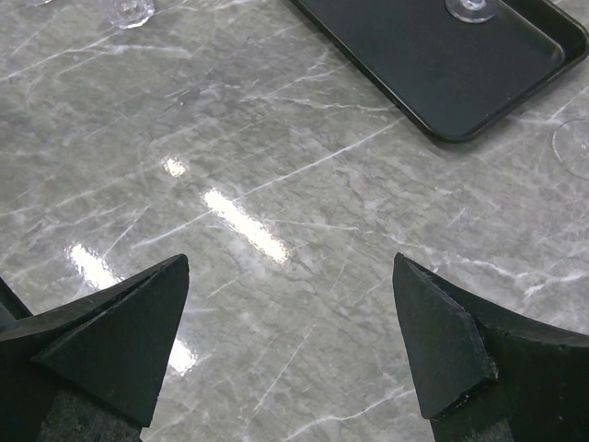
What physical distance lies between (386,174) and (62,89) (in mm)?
393

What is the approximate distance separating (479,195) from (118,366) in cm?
36.5

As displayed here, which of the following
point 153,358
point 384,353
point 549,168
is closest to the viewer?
point 153,358

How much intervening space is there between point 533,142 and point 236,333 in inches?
14.53

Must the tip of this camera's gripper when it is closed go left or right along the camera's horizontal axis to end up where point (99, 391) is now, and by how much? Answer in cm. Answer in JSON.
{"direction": "left", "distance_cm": 4.3}

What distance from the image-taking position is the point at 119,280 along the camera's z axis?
348 millimetres

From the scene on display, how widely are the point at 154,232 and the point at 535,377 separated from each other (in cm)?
35.8

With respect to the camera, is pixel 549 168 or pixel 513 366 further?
pixel 549 168

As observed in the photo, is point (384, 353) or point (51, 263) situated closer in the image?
point (384, 353)

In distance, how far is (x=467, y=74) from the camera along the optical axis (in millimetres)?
421

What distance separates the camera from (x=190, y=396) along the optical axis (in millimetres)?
312

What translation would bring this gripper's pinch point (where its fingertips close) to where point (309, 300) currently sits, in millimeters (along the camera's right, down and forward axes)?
(13, 57, 188)

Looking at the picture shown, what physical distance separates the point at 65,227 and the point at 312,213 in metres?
0.253

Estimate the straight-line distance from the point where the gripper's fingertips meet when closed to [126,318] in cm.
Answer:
6.7

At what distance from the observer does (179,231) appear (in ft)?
1.191

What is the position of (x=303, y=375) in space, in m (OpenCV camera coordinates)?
(0.002, 0.136, 0.316)

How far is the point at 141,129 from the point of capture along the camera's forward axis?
0.405 metres

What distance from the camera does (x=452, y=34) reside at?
0.442m

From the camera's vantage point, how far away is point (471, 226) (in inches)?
14.11

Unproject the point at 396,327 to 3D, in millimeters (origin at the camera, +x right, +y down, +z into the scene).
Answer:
(86, 98, 327)

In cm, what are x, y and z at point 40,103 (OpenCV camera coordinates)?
(-30.8, -13.6, 42.1)

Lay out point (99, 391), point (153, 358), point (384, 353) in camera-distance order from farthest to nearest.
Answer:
point (384, 353) → point (153, 358) → point (99, 391)

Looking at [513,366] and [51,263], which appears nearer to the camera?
[513,366]

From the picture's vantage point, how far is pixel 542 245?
350 millimetres

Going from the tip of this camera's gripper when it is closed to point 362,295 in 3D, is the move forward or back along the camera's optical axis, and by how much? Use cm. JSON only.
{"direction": "forward", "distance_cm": 18.9}

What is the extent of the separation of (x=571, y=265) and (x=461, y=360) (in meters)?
0.342

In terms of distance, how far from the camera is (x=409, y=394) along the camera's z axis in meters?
0.308
